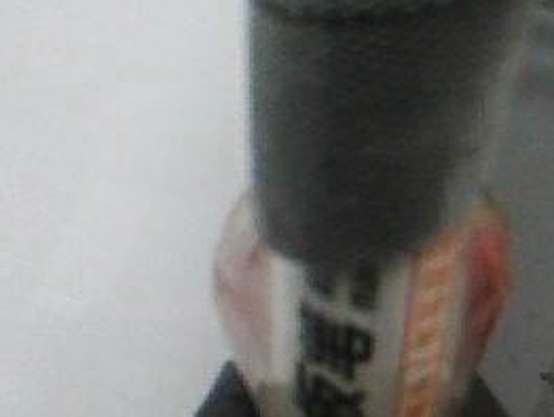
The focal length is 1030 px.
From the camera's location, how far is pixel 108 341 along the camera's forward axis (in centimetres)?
35.6

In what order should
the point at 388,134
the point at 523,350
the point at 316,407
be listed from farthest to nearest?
the point at 523,350
the point at 316,407
the point at 388,134

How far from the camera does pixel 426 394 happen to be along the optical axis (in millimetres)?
90

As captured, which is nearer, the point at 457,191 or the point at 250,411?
the point at 457,191

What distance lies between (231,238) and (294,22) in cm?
3.8

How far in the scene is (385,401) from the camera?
0.089 meters

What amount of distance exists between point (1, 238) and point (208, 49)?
3.89 inches

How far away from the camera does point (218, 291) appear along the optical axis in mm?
104

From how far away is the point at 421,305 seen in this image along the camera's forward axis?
8.3 centimetres

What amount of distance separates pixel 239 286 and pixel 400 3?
41 millimetres

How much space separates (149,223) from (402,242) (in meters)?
0.290

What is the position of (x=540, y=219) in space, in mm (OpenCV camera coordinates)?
(294, 12, 1141)

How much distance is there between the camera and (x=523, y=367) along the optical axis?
42.13 inches

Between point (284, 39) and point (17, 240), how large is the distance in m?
0.279

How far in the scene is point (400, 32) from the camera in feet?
0.209

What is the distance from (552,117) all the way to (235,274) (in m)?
1.145

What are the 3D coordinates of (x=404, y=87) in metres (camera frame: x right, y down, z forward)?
(0.008, -0.008, 0.067)

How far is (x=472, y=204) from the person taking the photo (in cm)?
7.8

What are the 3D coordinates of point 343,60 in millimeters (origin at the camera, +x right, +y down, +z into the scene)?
(4, -9, 66)

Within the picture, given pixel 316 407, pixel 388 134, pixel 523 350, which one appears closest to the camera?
pixel 388 134

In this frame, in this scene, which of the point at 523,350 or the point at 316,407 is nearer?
the point at 316,407

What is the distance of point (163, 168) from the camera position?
0.365m
